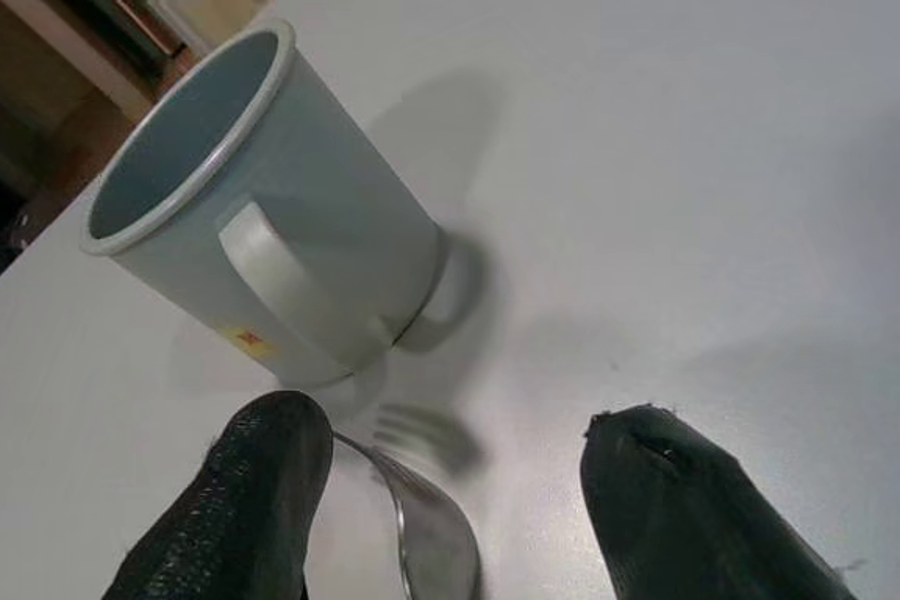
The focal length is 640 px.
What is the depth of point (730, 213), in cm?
16.7
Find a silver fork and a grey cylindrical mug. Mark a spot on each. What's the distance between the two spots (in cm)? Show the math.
Silver fork: at (439, 558), depth ≈ 15.1 cm
Grey cylindrical mug: at (249, 202), depth ≈ 16.8 cm
Offset across the image ≈ 10.2 cm
Depth offset = 16.8 - 15.1 = 1.7 cm
Straight-line distance = √(offset across the image² + depth offset²) = √(10.2² + 1.7²) = 10.3 cm
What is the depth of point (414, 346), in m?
0.21
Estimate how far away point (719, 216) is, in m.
0.17
